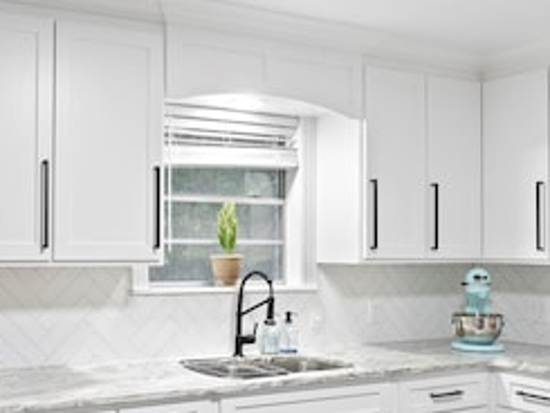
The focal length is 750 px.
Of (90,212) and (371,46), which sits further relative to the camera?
(371,46)

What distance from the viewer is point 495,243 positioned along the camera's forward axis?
13.9 ft

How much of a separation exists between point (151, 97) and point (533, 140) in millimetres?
2023

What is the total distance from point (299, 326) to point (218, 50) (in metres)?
1.49

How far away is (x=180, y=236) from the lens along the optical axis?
12.3ft

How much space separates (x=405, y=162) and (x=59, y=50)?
6.27ft

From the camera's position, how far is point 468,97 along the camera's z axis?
431 cm

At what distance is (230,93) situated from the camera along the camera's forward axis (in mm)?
3349

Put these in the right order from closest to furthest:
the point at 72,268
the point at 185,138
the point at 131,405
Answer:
the point at 131,405 < the point at 72,268 < the point at 185,138

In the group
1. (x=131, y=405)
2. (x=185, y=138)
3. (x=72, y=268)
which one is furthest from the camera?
(x=185, y=138)

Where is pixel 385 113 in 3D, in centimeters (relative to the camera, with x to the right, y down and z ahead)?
(52, -46, 395)

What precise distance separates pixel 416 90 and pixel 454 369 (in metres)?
1.42

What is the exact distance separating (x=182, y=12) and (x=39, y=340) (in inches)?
59.6

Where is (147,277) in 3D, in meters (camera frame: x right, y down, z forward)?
(-0.60, 0.33, 3.45)

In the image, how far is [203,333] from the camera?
3587 millimetres

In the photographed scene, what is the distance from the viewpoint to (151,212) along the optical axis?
3.07 m

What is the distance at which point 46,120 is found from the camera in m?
2.83

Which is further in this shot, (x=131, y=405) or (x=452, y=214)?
(x=452, y=214)

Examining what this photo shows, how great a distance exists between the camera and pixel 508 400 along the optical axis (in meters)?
3.68

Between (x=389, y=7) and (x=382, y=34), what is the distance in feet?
1.30

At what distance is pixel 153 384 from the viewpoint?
2801 millimetres

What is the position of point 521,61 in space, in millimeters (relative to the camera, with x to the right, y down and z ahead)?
(1197, -716, 4155)

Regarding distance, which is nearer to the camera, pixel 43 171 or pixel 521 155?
pixel 43 171
